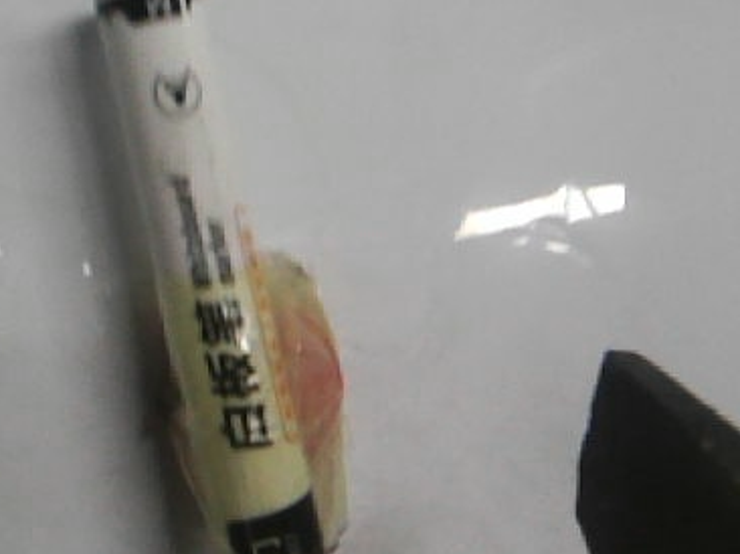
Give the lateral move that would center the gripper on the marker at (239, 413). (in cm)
0.7 to the left
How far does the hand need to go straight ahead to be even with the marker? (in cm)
1.9
